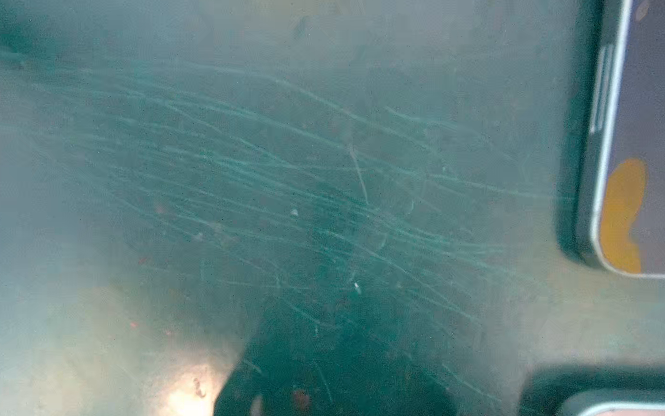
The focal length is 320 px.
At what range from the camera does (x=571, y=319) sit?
8.7 cm

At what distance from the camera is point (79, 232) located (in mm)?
91

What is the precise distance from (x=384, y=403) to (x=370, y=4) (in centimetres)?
10.2

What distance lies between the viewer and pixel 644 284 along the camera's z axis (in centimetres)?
8.6

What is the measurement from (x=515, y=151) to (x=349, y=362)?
0.071 meters

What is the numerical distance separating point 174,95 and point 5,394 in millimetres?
101

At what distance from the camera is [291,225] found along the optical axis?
0.292 feet

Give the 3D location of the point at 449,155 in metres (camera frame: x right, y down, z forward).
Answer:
(0.031, -0.012, 0.088)

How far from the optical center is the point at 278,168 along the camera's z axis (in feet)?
0.293

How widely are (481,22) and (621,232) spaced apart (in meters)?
0.061

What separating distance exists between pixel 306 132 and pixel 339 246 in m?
0.030

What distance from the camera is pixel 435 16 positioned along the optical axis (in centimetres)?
8.8

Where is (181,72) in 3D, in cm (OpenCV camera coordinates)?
(-4.1, -3.3, 9.0)

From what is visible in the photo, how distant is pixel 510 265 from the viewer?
0.087 meters

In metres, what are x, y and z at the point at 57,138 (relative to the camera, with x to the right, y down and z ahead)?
(-0.077, -0.018, 0.091)

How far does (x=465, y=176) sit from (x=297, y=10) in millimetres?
60

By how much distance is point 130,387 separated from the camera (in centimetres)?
9.0

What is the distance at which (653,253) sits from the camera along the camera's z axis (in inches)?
3.20
